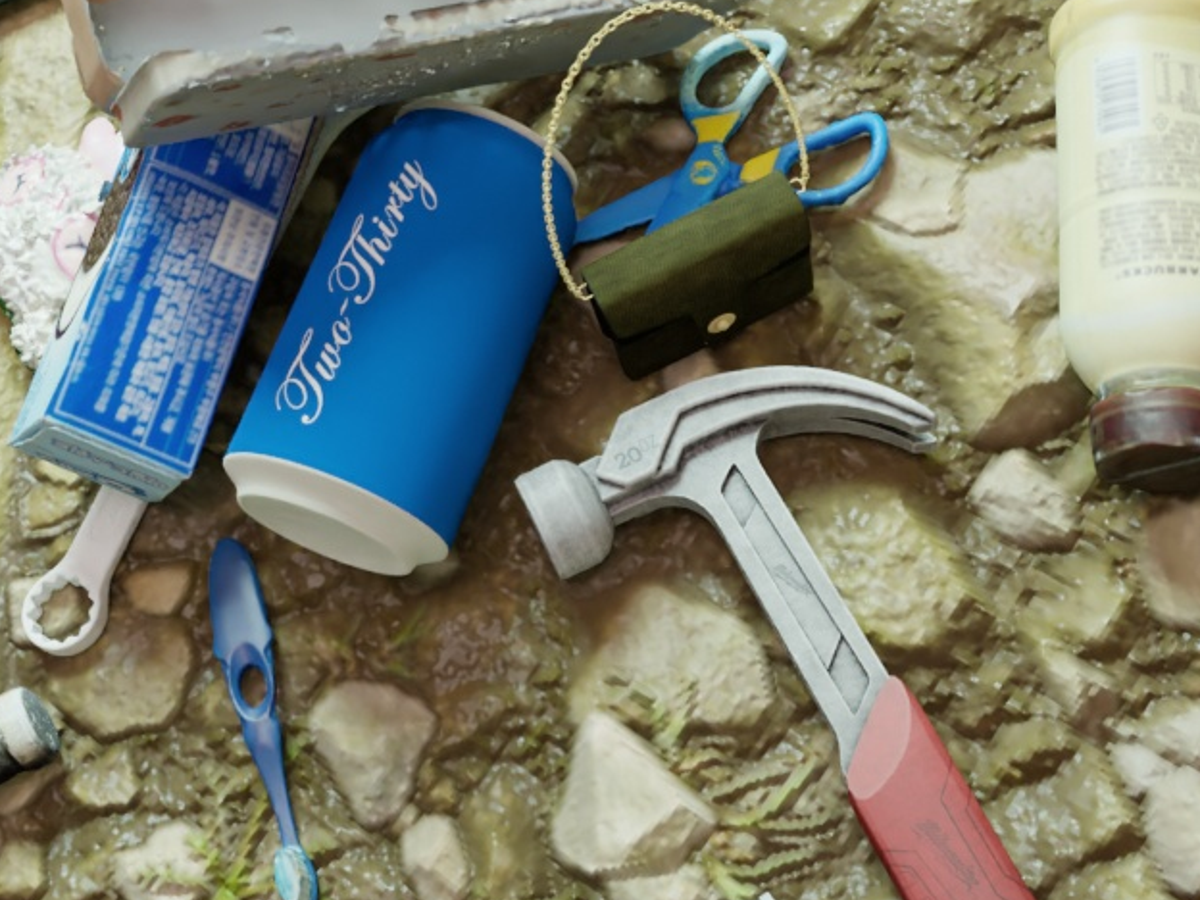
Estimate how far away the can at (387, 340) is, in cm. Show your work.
Endpoints: (501, 115), (315, 553)
Actual size ≈ 15.9 cm
Size in the image = √((501 − 315)² + (553 − 115)²) = 476 px
Focal length ≈ 1760 px
Depth = focal length × actual size ÷ size in the image = 1760 × 15.9 ÷ 476 = 58.8 cm
